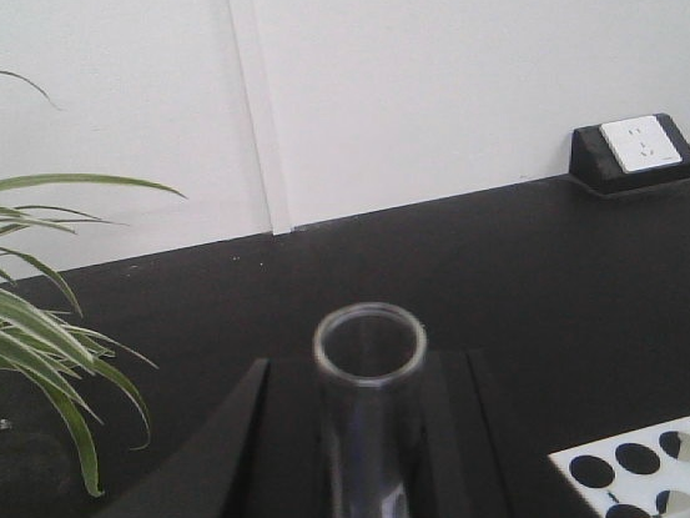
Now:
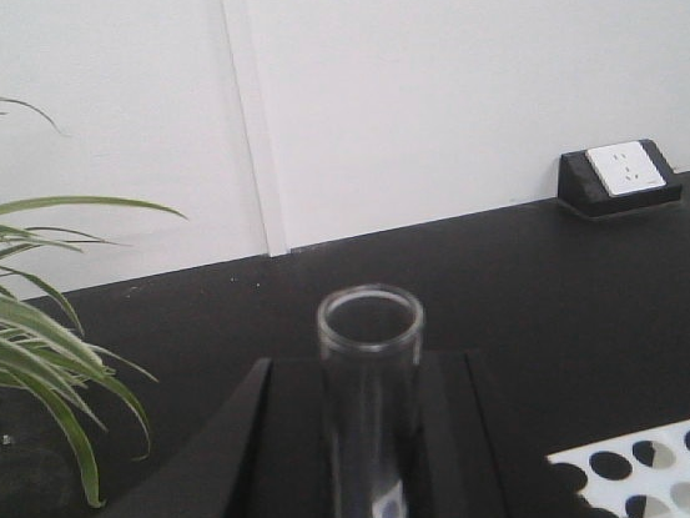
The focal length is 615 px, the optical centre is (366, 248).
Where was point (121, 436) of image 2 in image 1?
[121, 421]
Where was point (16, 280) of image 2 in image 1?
[10, 260]
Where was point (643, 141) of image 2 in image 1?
[659, 115]
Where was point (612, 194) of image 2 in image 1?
[626, 170]
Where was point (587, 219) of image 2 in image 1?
[600, 196]
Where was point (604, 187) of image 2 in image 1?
[618, 163]
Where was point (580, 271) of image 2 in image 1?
[594, 251]
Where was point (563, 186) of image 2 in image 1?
[575, 162]
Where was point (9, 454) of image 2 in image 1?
[6, 440]
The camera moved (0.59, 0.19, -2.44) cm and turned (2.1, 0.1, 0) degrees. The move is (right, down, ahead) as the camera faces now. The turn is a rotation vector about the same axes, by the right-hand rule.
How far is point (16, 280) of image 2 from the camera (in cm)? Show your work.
Match in image 1: (10, 260)
Lens distortion: small
With the camera's turn undone = (10, 260) rotated by (-2.1, -0.1, 0) degrees = (8, 283)
Shift in x = 8 - 16 = -8 px, too small to triangulate
Depth by eye ~ 78.6 cm
